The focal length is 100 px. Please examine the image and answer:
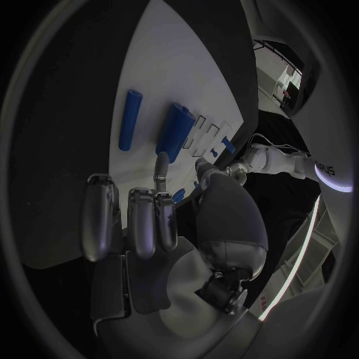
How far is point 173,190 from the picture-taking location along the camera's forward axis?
1.039 feet

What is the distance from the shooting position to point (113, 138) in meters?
0.093

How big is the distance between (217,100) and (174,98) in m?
0.093

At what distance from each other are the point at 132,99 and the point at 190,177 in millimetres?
279

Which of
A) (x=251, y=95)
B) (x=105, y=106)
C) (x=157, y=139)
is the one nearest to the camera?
(x=105, y=106)

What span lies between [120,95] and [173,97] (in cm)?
6.0

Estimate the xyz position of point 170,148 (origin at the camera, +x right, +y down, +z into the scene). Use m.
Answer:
(-0.007, -0.030, 0.119)

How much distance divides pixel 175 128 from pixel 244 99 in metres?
0.229

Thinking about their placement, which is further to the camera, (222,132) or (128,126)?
(222,132)

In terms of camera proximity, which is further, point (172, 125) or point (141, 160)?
point (141, 160)

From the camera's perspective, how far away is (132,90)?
0.071m

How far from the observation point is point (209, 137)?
18.4 centimetres

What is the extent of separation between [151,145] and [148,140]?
0.010 meters

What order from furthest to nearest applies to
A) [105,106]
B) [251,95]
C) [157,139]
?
1. [251,95]
2. [157,139]
3. [105,106]

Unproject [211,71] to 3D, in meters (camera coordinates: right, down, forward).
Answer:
(0.047, -0.115, 0.101)

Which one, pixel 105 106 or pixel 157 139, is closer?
pixel 105 106

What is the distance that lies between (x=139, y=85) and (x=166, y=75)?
0.093 feet

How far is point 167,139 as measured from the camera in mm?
114

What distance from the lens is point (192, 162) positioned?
0.862 feet

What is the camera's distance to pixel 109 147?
0.097 meters

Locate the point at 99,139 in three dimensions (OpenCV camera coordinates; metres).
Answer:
(-0.081, -0.033, 0.084)

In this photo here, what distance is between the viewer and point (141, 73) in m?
0.067

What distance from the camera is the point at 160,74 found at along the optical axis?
0.077m
